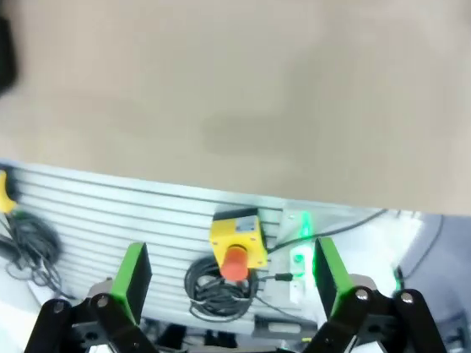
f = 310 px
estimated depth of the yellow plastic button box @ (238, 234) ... 43 centimeters
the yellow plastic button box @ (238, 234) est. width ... 8 centimeters
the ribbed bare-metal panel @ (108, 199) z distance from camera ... 50 centimeters
